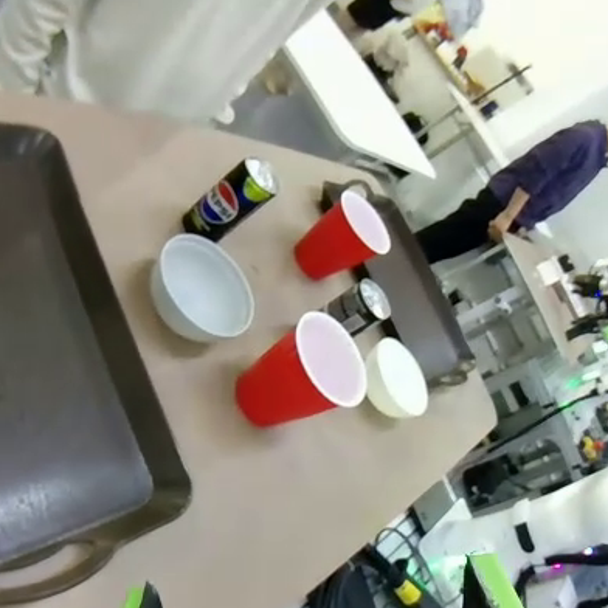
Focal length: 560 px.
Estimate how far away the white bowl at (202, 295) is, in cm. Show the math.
True size ≈ 10.9 cm
Edge pixels: (162, 253), (241, 332)
Apparent size = √((241 − 162)² + (332 − 253)²) = 112 px
Depth = focal length × true size ÷ apparent size = 560 × 10.9 ÷ 112 = 54.5 cm
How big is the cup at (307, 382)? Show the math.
True size ≈ 12.2 cm
Edge pixels: (263, 425), (351, 340)
Apparent size = √((351 − 263)² + (425 − 340)²) = 122 px
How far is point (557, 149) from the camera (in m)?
2.275
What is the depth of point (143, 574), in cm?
40.3
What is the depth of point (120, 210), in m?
0.553
